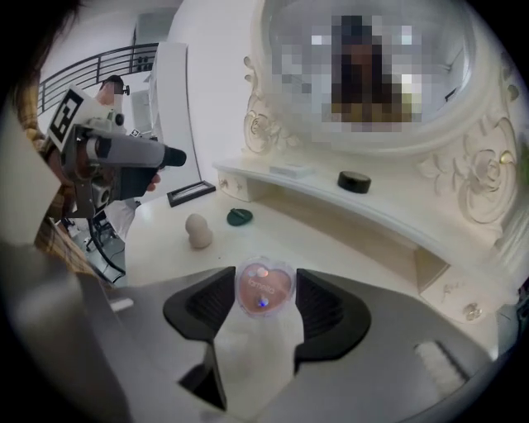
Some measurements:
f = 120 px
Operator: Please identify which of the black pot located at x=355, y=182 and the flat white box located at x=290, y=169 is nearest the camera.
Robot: the black pot
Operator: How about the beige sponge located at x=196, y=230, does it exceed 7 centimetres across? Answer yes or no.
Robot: no
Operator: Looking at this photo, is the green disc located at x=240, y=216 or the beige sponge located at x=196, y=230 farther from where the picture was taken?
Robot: the green disc
